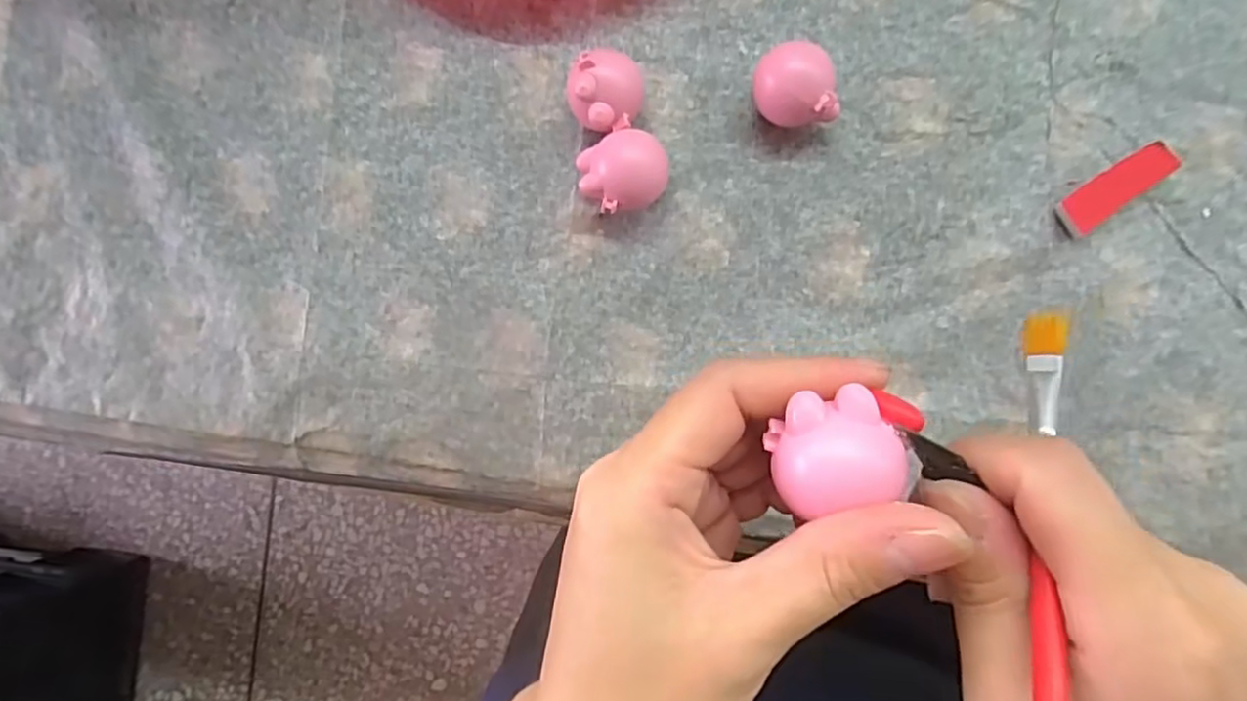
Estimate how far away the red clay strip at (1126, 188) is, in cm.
24.6
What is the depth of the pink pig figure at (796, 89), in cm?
25.2
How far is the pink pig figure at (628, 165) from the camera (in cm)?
25.8
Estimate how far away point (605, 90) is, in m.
0.24
